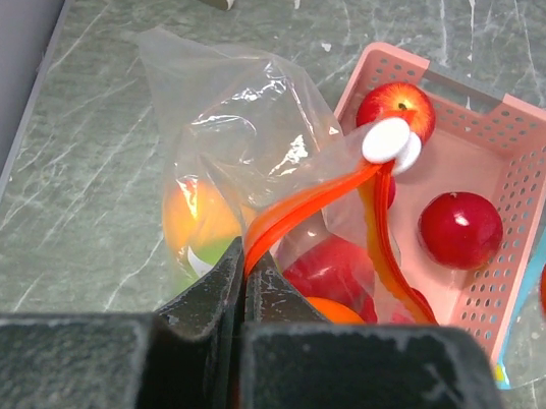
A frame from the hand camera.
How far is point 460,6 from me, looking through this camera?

20.1 inches

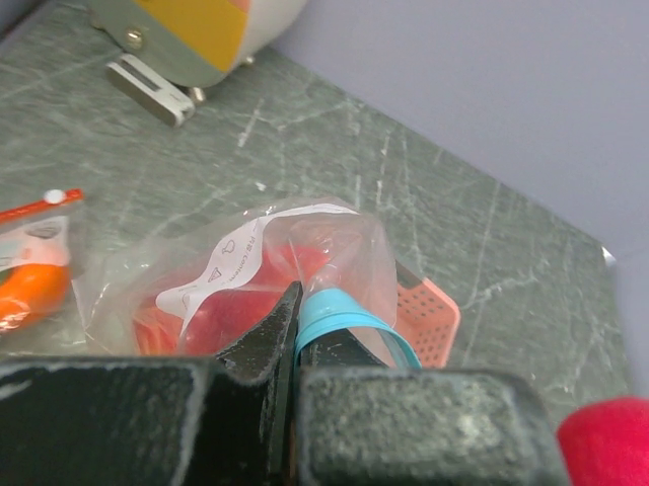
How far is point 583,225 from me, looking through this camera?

34.4 inches

